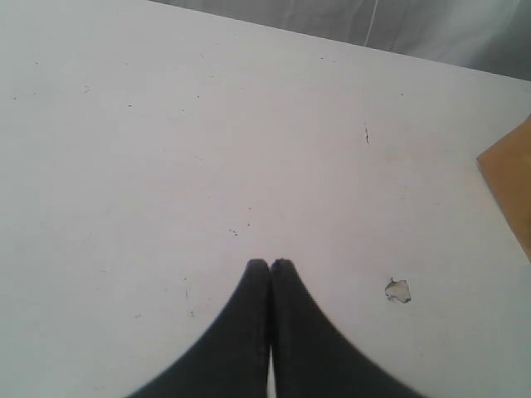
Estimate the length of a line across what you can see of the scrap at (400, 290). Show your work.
Physical size: about 2.0 cm
Opposite edges: (385, 288), (410, 292)
Apparent size = sqrt((410 - 385)^2 + (292 - 288)^2) = 25 px
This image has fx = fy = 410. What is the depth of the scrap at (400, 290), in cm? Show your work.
Distance from the camera = focal length * physical size / apparent size = 410 * 2.0 / 25 = 32.8 cm
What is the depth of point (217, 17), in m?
0.682
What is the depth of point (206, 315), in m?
0.288
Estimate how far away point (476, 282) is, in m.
0.347
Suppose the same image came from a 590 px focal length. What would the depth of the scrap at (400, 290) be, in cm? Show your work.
Distance from the camera = focal length * physical size / apparent size = 590 * 2.0 / 25 = 47.2 cm
